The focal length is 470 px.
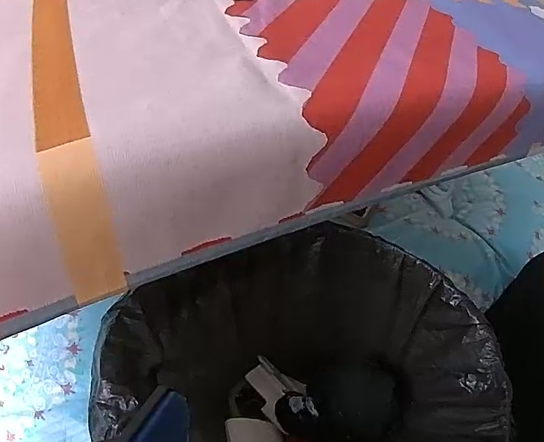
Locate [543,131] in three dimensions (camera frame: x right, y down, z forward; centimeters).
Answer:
(21.8, -7.9, 33.1)

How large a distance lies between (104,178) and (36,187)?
0.030 meters

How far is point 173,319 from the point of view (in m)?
0.289

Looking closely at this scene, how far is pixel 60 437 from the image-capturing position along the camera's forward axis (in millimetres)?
347

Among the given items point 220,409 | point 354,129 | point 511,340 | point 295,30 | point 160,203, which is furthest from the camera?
point 511,340

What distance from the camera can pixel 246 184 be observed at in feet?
0.721

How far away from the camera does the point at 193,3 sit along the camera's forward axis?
28.7cm

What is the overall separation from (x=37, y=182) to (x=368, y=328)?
10.10 inches

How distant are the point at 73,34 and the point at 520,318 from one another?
47.6cm

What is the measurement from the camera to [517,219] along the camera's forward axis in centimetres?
59.0

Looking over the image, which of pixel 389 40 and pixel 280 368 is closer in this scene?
pixel 389 40

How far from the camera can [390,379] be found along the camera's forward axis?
32.1cm

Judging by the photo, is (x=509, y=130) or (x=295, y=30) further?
(x=509, y=130)

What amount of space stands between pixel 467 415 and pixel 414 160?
0.163 meters

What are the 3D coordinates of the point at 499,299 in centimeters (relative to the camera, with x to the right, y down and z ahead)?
(26.4, 9.1, 49.3)

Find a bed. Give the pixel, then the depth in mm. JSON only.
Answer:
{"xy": [153, 48], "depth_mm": 246}

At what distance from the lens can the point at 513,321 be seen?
0.437 meters

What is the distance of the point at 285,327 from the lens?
358 mm
